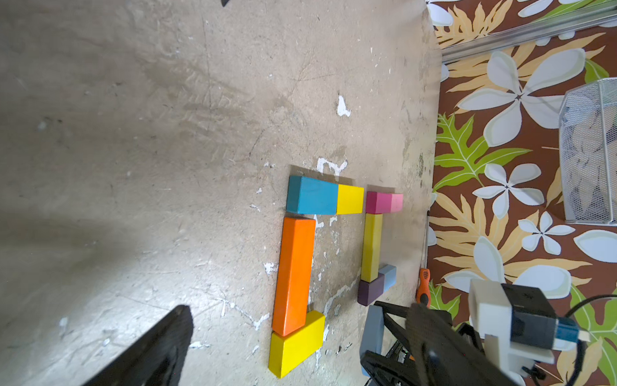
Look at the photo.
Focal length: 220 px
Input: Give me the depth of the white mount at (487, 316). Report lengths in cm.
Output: 17.2 centimetres.
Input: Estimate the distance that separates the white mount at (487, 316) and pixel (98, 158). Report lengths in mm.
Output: 260 millimetres.
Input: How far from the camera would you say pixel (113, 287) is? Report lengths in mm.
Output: 105 millimetres.
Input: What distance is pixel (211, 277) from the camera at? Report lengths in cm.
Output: 14.4 centimetres.
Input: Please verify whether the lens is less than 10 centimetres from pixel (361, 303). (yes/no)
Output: No.
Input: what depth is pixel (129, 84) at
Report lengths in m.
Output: 0.104 metres.
